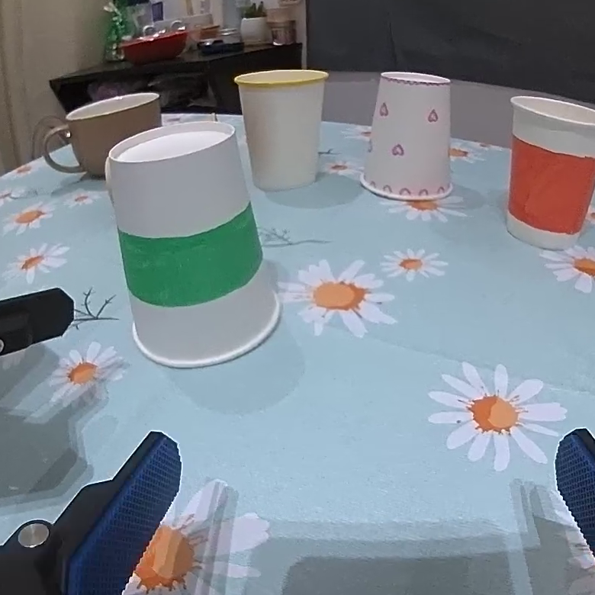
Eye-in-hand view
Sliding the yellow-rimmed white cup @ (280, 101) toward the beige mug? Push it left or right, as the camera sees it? left
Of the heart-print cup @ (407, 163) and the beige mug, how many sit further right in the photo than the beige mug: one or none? one
